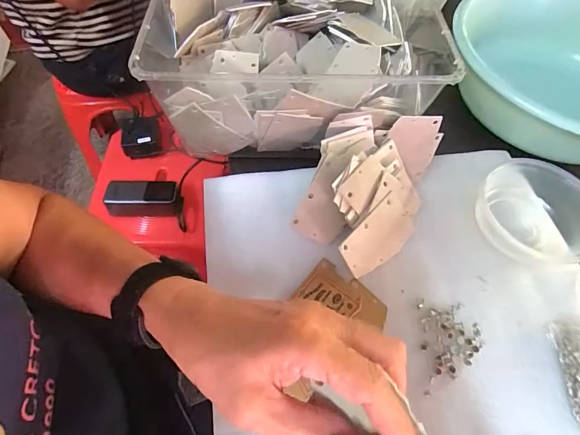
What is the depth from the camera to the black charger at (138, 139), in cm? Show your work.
Opposite edges: (141, 115), (141, 159)
Physical size across the view ≈ 9.3 cm
Size in the image = 159 - 115 = 44 px
Focal length ≈ 360 px
Distance = focal length * physical size / size in the image = 360 * 9.3 / 44 = 76.1 cm
